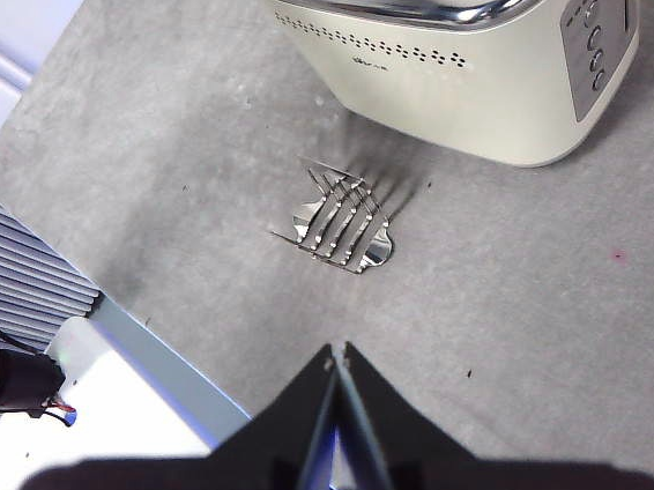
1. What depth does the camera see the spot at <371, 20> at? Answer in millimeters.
The range from the camera to the spot at <371, 20> is 319 millimetres.
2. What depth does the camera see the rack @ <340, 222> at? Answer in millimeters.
The range from the camera to the rack @ <340, 222> is 484 millimetres.
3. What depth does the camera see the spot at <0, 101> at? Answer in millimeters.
The range from the camera to the spot at <0, 101> is 1217 millimetres.
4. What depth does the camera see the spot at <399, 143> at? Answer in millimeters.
The range from the camera to the spot at <399, 143> is 486 millimetres.
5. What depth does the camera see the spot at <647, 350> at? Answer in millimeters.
The range from the camera to the spot at <647, 350> is 333 millimetres.
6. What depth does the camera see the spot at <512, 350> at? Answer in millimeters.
The range from the camera to the spot at <512, 350> is 373 millimetres.
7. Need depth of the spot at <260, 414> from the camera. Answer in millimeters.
The camera depth at the spot at <260, 414> is 91 millimetres.
